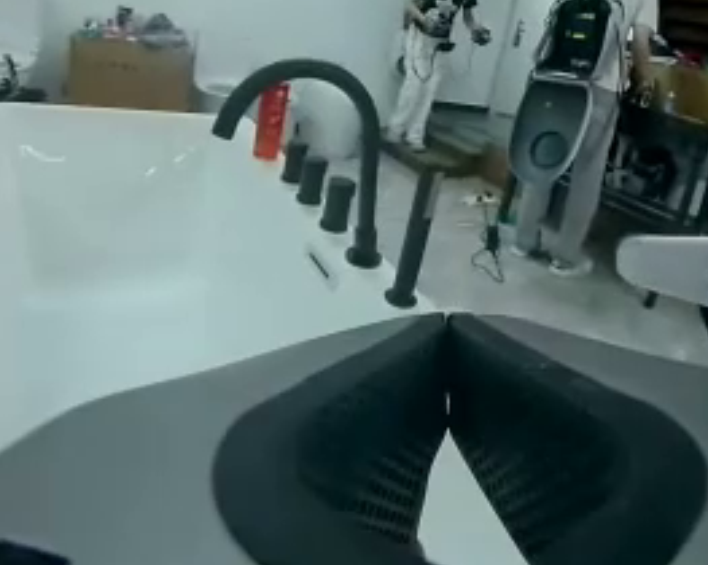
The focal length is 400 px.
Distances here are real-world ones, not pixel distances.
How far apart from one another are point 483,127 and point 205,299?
3996mm

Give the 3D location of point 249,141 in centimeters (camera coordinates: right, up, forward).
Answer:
(-35.5, 43.5, 129.1)

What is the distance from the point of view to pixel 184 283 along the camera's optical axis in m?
1.450

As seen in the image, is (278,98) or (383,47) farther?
(383,47)

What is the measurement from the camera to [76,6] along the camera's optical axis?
241.8 centimetres

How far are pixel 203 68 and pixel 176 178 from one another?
2.387m

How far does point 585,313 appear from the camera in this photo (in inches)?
75.36

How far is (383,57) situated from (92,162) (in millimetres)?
3485

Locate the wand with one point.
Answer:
(413, 232)

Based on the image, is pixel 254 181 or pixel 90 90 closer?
pixel 254 181

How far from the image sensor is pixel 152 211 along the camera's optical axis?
1337 millimetres

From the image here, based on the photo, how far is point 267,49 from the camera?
3.260m

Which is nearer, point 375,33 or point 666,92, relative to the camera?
point 666,92

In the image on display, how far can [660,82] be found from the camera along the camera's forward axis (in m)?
1.915

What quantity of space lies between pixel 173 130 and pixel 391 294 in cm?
103.2

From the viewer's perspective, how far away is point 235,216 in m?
1.197

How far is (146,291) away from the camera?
4.505ft

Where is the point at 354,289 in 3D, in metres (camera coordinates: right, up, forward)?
(0.000, -0.012, 0.744)
